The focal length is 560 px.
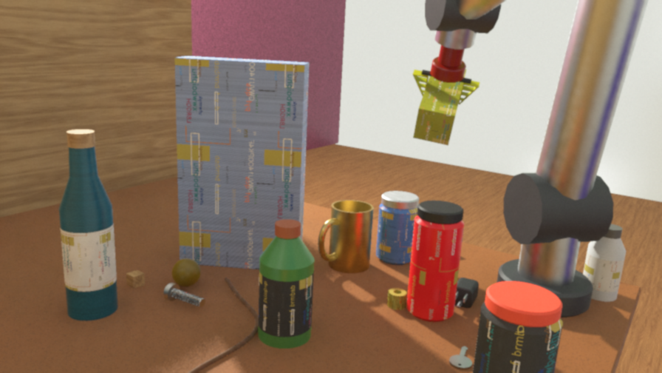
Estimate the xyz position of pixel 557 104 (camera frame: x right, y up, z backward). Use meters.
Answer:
(0.290, 0.105, -0.718)

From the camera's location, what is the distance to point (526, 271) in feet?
2.60

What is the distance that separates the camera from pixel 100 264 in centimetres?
68.3

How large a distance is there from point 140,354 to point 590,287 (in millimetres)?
597

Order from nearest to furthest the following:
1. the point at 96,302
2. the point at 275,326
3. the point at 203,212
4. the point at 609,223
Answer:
the point at 275,326
the point at 96,302
the point at 609,223
the point at 203,212

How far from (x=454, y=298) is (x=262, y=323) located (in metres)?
0.26

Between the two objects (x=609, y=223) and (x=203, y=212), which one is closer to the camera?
(x=609, y=223)

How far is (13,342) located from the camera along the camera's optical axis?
640 millimetres

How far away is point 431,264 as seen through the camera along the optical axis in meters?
0.71

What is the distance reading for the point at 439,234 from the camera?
69.4 centimetres

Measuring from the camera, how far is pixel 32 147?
105.8 centimetres

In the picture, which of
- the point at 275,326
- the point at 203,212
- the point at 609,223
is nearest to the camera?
the point at 275,326

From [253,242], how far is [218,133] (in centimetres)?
17.3

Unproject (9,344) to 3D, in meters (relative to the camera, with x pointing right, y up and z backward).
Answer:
(-0.365, -0.179, -0.635)

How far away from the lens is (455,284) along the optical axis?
72.6cm

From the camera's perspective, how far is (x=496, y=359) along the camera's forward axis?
52.6 centimetres

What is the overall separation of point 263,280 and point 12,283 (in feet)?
1.28

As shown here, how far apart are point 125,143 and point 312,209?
0.44m

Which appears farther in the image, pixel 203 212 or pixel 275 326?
pixel 203 212

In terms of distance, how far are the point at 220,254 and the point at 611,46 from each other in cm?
60.2

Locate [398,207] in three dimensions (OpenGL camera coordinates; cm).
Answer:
(10.6, -3.3, -87.9)

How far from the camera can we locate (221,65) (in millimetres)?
787

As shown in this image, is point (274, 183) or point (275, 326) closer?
point (275, 326)
